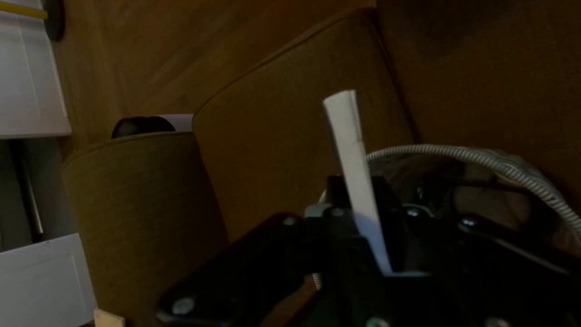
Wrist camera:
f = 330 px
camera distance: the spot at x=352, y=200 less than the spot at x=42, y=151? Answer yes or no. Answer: yes
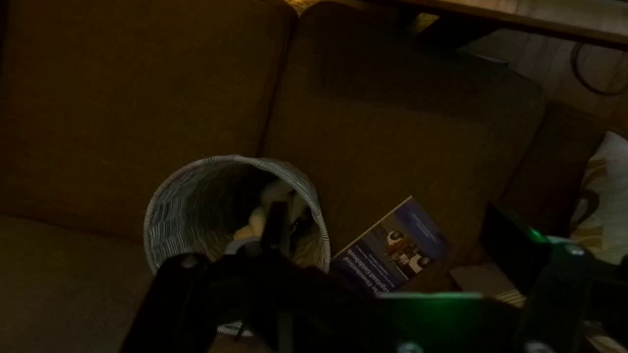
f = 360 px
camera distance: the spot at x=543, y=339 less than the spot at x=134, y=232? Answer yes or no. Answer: yes
